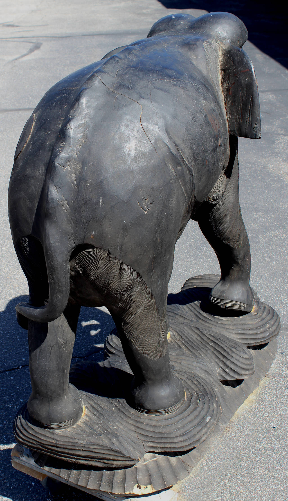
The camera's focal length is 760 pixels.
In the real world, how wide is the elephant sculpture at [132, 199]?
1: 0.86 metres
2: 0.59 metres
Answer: 2
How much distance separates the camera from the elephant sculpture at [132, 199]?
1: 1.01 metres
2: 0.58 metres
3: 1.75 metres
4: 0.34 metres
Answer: 3
